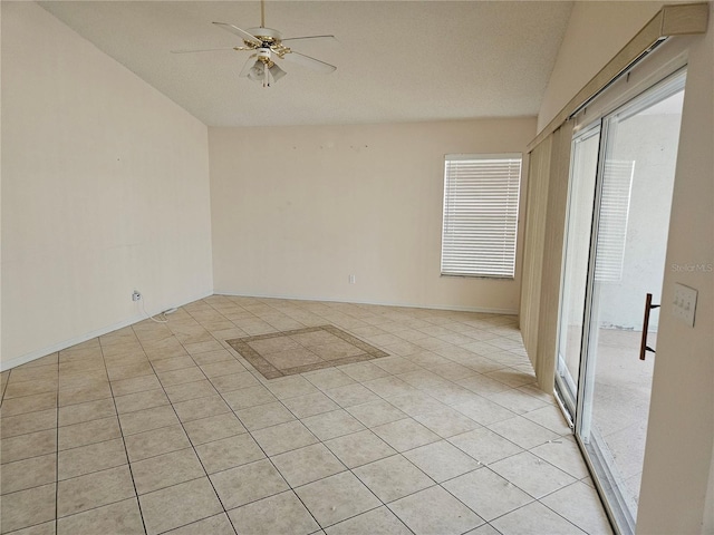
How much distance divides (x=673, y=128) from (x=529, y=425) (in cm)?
192

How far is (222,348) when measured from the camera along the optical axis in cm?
411

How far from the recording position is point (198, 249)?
6.23m

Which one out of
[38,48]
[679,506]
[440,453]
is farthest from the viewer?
[38,48]

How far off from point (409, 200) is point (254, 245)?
8.34 feet

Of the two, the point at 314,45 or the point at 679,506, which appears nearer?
the point at 679,506

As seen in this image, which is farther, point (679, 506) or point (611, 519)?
point (611, 519)

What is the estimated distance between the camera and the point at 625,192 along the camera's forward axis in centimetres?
314

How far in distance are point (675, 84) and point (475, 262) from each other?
4142mm

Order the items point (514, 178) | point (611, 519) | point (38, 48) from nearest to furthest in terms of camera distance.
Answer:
point (611, 519)
point (38, 48)
point (514, 178)

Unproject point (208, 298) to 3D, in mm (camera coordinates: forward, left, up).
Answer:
(6430, 2339, -482)

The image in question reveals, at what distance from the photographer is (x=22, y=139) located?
344 cm

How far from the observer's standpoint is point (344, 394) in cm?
313

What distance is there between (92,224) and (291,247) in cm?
274

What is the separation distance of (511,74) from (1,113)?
4449 mm

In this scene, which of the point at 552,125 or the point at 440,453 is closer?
the point at 440,453

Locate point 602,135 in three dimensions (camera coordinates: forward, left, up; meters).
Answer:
(2.37, -1.42, 0.77)

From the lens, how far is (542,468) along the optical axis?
224 cm

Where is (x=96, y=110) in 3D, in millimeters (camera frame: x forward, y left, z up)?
(4238, 2697, 1623)

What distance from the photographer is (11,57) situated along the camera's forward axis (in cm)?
332

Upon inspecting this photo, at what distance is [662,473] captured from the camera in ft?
4.50

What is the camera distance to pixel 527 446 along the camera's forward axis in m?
2.46

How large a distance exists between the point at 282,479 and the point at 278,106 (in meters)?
4.56
